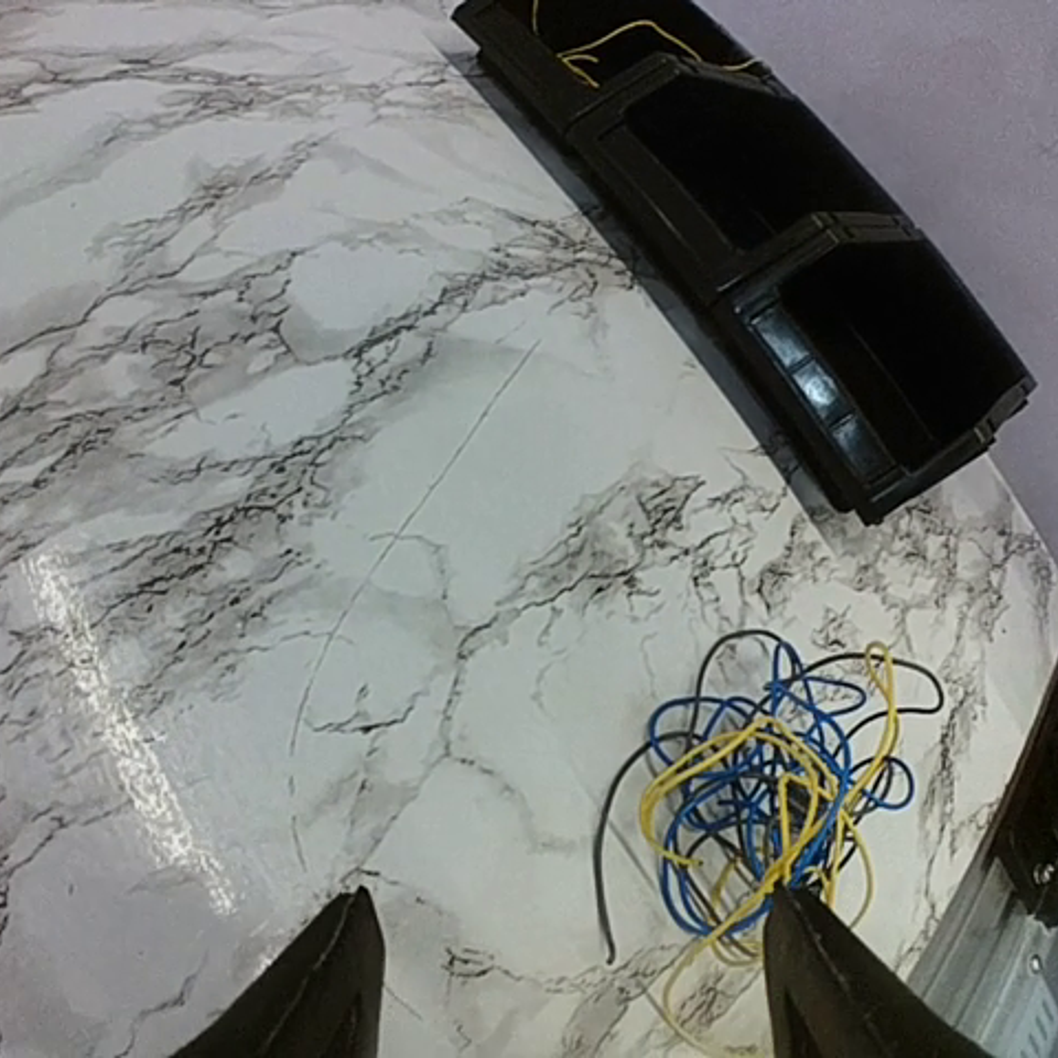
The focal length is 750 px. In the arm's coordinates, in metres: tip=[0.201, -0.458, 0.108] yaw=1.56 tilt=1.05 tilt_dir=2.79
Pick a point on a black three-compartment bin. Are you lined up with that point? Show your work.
Black three-compartment bin: pixel (858, 340)
Spot straight below the gripper: (381, 927)
Error right in the picture ≈ 0.264 m
Error up in the picture ≈ 0.328 m
Picture right, in the arm's axes = (cos(yaw), sin(yaw)) = (cos(1.56), sin(1.56)) = (0.011, 1.000)
Picture up, in the arm's axes = (-sin(yaw), cos(yaw)) = (-1.000, 0.011)
Move = error right * picture right + error up * picture up = 0.264 * (0.011, 1.000) + 0.328 * (-1.000, 0.011) = (-0.325, 0.268) m
New position = tip + move = (0.201, -0.458) + (-0.325, 0.268) = (-0.124, -0.190) m
Distance to move = sqrt((-0.325)^2 + 0.268^2) = 0.421 m
Lined up (within 0.02 m)? 0.421 >= 0.02, so no
